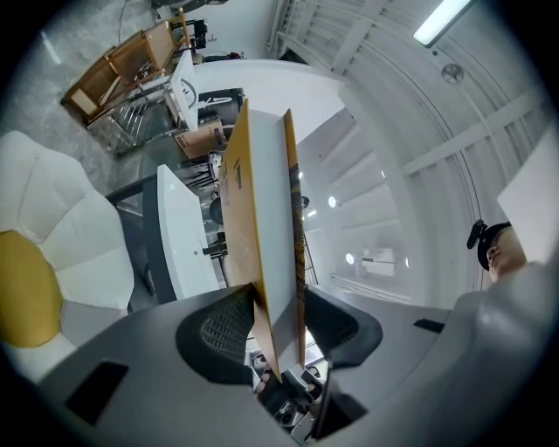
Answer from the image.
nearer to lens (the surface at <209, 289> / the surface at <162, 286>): The surface at <162, 286>.
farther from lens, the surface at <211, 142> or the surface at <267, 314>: The surface at <211, 142>.
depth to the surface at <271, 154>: 0.074 metres.
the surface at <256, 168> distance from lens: 0.072 metres.
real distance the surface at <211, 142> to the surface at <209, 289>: 1.990 metres.
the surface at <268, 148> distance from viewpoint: 0.073 metres.
